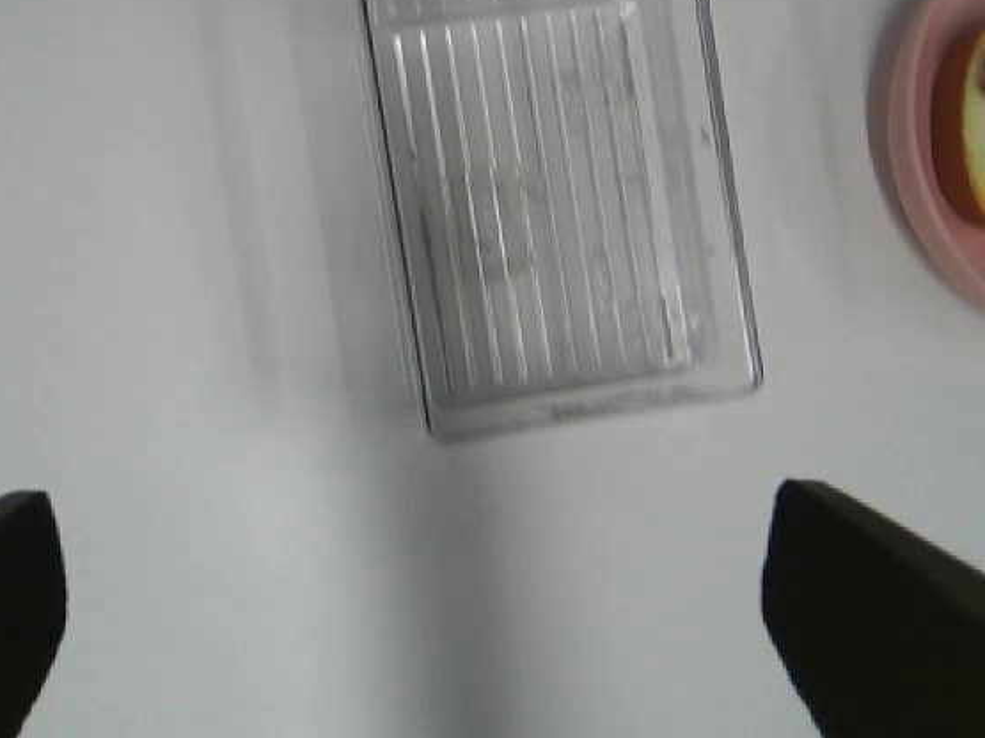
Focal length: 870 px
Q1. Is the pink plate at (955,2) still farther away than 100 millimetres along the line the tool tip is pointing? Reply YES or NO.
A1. YES

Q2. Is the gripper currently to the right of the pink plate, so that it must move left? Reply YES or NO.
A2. NO

